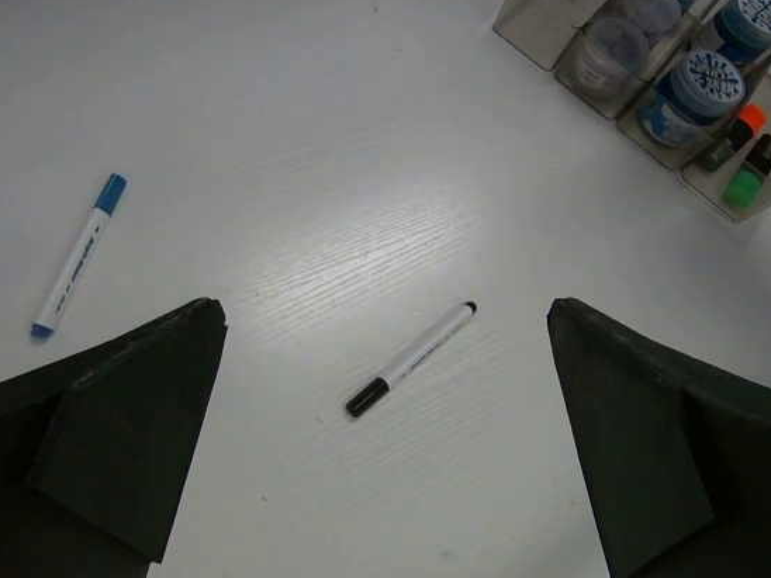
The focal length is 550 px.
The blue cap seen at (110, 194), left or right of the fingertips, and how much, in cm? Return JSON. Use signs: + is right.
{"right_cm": -20.1}
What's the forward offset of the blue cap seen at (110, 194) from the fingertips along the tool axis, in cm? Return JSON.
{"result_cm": 19.0}
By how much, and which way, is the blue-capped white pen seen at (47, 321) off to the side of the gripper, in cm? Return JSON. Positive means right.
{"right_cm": -22.1}
